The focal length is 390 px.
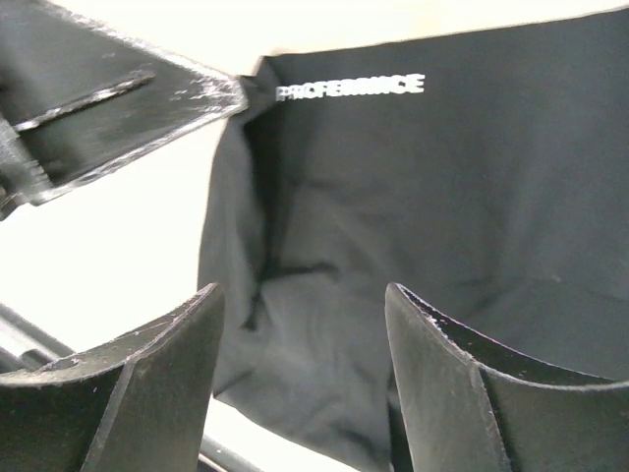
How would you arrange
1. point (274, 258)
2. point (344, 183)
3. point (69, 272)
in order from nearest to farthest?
point (344, 183) → point (274, 258) → point (69, 272)

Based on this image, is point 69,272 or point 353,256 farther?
point 69,272

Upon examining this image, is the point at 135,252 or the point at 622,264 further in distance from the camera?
the point at 135,252

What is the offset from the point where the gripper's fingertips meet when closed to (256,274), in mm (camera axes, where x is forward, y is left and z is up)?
(91, 33, -2)

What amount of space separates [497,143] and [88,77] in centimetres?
16.4

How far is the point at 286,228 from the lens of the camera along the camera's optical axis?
22.7 cm

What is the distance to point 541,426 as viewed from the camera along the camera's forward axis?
52 mm

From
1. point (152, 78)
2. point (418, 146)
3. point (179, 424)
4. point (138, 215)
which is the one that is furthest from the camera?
point (138, 215)

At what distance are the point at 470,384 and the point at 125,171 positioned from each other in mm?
289

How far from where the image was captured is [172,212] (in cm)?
27.0

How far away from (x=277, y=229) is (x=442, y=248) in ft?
0.313

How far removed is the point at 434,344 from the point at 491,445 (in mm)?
29

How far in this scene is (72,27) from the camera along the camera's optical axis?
125 millimetres

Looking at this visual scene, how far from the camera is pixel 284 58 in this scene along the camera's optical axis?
21.8cm

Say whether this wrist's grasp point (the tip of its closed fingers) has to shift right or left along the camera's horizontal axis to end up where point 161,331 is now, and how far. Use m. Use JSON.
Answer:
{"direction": "left", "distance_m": 0.034}

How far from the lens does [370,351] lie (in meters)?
0.209

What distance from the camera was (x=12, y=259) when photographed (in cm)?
38.0

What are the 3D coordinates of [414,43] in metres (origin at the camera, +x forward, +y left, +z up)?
(0.184, -0.048, 0.094)

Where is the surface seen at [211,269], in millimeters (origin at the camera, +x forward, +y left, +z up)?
(257, 68, -20)

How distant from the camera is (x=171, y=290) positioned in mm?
278

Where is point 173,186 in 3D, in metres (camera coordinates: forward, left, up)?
(0.268, 0.098, 0.037)

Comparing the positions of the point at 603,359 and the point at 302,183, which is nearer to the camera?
the point at 603,359

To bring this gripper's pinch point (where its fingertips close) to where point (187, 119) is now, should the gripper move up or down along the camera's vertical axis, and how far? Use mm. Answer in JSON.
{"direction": "up", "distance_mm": 66}

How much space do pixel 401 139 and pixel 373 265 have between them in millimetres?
66

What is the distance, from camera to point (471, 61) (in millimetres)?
173

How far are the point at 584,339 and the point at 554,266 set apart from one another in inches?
1.29

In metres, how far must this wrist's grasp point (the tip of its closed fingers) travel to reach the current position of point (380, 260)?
0.065
